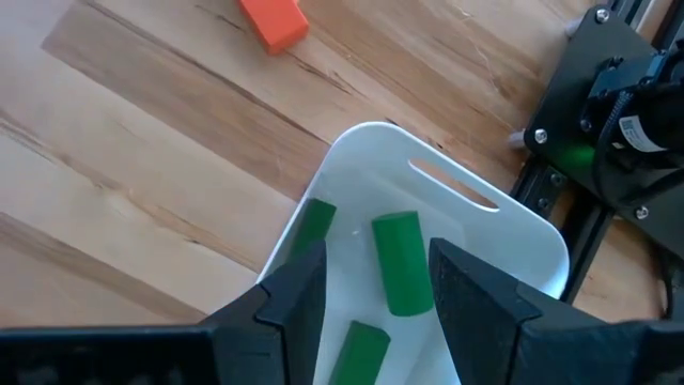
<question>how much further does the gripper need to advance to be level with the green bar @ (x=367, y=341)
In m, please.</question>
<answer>0.080m</answer>
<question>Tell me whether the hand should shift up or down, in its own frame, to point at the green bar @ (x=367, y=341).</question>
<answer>down</answer>
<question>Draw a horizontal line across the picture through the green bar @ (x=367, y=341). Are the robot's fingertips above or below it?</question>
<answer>above</answer>
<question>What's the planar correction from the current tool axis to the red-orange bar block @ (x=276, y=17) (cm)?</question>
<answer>5.5cm to the left, 8.3cm up</answer>
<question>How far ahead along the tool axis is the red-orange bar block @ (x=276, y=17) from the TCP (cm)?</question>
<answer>14.0cm</answer>
